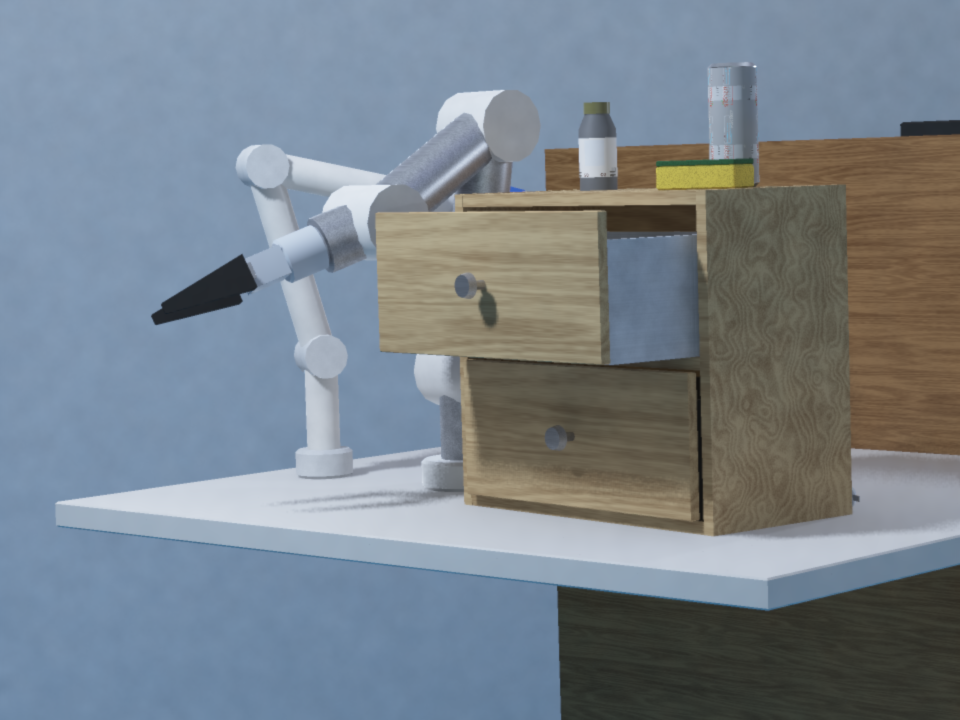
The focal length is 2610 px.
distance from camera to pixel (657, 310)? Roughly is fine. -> Its depth is about 2.6 meters.
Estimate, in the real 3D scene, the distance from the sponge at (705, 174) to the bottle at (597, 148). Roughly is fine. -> Straight line: 0.2 meters.
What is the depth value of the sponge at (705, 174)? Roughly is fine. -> Maybe 2.7 meters.
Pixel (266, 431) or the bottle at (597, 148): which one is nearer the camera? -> Looks like the bottle at (597, 148).
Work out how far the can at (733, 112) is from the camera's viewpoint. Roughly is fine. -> Maybe 2.8 meters.
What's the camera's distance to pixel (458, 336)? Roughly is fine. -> Looks like 2.7 meters.
